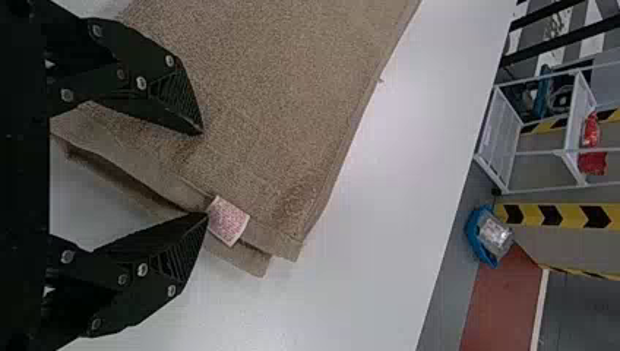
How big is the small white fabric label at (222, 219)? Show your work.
True size ≈ 2.6 cm
Endpoints: (207, 209), (242, 233)
Size in the image = sqrt((242 - 207)^2 + (233 - 209)^2) = 42 px
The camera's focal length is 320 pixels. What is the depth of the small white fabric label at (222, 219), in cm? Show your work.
Depth = focal length * true size / size in the image = 320 * 2.6 / 42 = 19.8 cm
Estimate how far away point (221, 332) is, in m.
0.198
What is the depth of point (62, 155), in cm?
16.2
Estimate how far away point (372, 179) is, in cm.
28.1
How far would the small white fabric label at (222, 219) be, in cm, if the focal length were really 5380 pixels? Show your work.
Depth = focal length * true size / size in the image = 5380 * 2.6 / 42 = 333.0 cm
